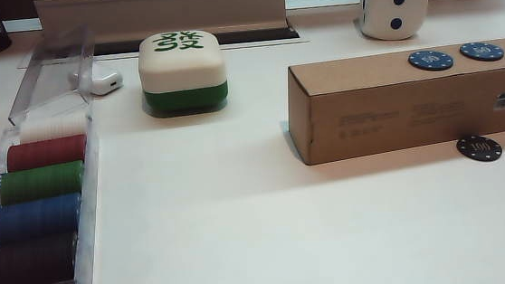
**In this picture, how far from the camera is the white-and-green mahjong-tile case (centimetres)?**
It's about 40.8 centimeters away.

**In this picture, how far from the camera is the white die (centimetres)?**
It's about 56.2 centimeters away.

**In this picture, how far from the camera is the box (centimetres)?**
It's about 36.1 centimeters away.

**how wide the white-and-green mahjong-tile case is (centimetres)?**
About 8.4 centimeters.

**Measure how far the white die @ (394, 3) and the white-and-green mahjong-tile case @ (183, 72) are from each other. I need it in centimetres.**
Straight line: 32.4 centimeters.

